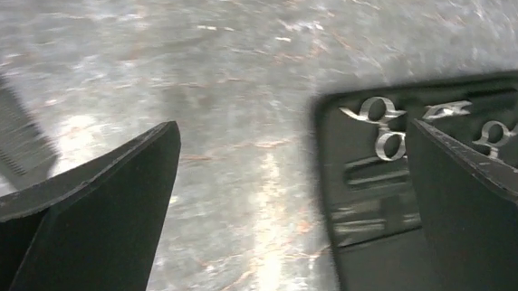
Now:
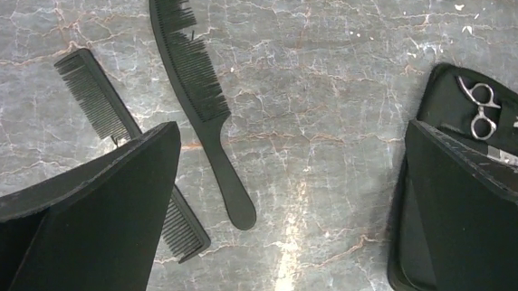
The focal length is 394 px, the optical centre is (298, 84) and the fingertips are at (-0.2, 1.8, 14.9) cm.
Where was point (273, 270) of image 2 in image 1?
out of view
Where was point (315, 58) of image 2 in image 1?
[160, 66]
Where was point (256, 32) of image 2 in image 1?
[75, 49]
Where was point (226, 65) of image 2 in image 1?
[42, 98]
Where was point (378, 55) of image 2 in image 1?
[241, 48]
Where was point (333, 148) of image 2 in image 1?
[201, 169]
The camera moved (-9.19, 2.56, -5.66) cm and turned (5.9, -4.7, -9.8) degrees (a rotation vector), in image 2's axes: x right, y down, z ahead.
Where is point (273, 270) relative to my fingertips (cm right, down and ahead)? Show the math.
In image 1: out of view, so can't triangulate
Estimated depth ≈ 32.1 cm
Right of the camera ≈ -2.1 cm
Down from the camera ≈ 15.4 cm
Offset = (right, down, depth) − fingertips = (-2.1, 15.4, 32.1) − (-0.2, 1.8, 14.9) = (-1.9, 13.6, 17.2) cm
Between the fingers? no
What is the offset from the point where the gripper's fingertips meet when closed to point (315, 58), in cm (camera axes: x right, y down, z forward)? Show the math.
In image 1: (160, 66)
Lens distortion: small
With the camera's turn undone = (160, 66) rotated by (-5.9, 4.7, 9.8) degrees = (197, 86)
Shift in x = 197 − 315 = -118 px
Pixels from centre = 197 − 298 = -101 px
Depth = (focal length × move right − pixels from centre × move ahead) ÷ shift = (394 × (-9.19) − (-101) × (-5.66)) ÷ (-118) = (-3620.86 − 571.66) ÷ (-118) = -4192.52 ÷ (-118) = 35.5 cm
Right of the camera = (x − centre x) × depth ÷ focal length = (315 − 298) × 35.5 ÷ 394 = 1.5 cm
Down from the camera = (y − centre y) × depth ÷ focal length = (58 − 84) × 35.5 ÷ 394 = -2.3 cm
Offset = (right, down, depth) − fingertips = (1.5, -2.3, 35.5) − (-0.2, 1.8, 14.9) = (1.7, -4.1, 20.6) cm
Between the fingers? no
